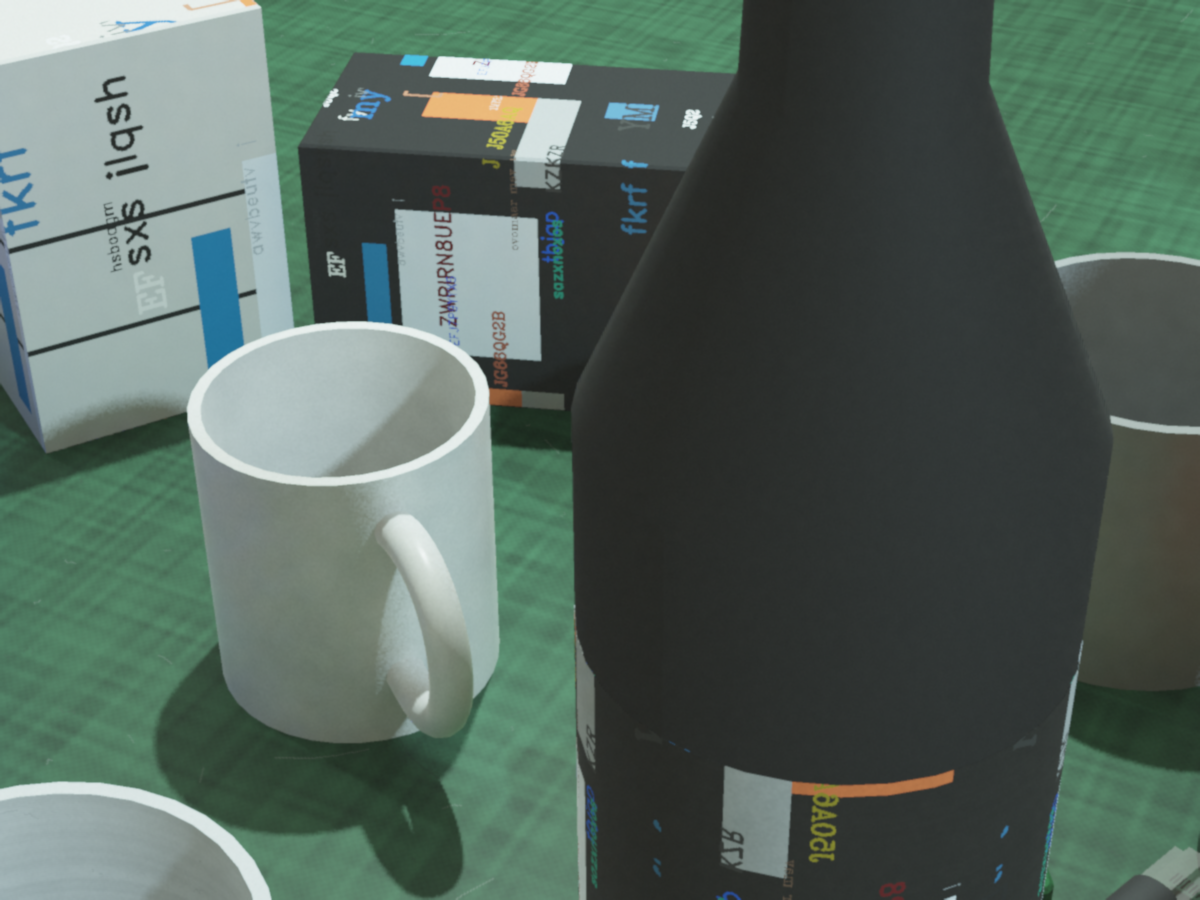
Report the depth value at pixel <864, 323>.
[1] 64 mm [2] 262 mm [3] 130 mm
[2] 262 mm

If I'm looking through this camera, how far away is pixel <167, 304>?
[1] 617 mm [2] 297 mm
[1] 617 mm

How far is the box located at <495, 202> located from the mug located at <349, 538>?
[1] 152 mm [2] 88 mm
[1] 152 mm

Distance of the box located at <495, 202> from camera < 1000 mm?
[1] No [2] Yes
[2] Yes

